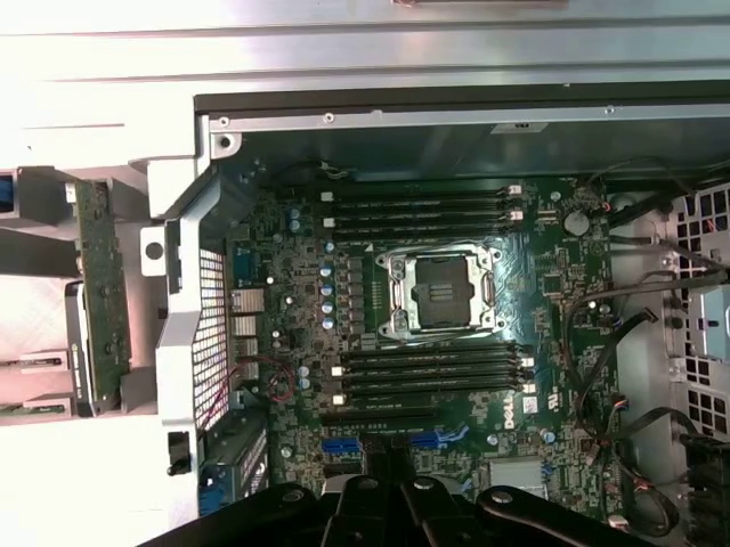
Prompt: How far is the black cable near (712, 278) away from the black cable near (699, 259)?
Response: It comes to 2.6 cm.

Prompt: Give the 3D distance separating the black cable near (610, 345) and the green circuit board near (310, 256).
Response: approx 24.3 cm

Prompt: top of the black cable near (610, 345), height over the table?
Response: It reaches 3.5 cm.

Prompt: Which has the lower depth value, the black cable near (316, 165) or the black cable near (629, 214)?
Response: the black cable near (316, 165)

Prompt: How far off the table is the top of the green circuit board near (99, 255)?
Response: Its top is 8.1 cm up.

